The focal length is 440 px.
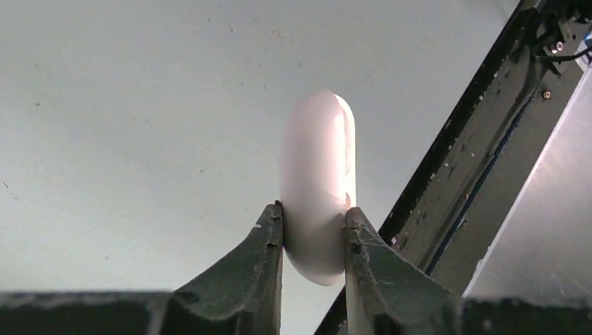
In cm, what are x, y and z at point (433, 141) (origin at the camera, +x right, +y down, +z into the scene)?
(13.9, -2.6, 43.6)

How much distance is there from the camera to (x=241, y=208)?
358 mm

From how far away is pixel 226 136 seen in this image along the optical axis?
1.138 ft

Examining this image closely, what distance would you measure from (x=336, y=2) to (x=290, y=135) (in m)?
0.271

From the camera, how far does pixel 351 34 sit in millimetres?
384

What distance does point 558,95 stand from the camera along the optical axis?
1.652 ft

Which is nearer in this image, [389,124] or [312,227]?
[312,227]

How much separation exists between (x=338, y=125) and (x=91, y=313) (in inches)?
4.34

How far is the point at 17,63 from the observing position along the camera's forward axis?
28.6 cm

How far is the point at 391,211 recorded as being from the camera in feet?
1.394

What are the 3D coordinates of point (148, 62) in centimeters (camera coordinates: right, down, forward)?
(-10.4, -7.5, 31.8)

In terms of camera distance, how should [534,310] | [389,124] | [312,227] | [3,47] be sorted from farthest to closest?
[389,124] > [3,47] > [312,227] > [534,310]

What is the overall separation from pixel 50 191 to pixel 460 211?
0.374 m

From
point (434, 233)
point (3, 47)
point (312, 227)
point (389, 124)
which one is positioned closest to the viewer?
point (312, 227)

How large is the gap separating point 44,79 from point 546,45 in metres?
0.491

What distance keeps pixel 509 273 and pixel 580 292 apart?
5.99 inches

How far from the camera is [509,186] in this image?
0.483 metres

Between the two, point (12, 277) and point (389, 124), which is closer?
point (12, 277)

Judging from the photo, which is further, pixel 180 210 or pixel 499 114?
pixel 499 114

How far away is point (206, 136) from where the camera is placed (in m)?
0.341

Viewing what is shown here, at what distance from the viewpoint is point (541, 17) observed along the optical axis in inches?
18.65

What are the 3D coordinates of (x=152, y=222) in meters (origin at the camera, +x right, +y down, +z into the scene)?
(-0.105, 0.040, 0.331)

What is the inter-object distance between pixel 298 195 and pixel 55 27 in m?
0.241
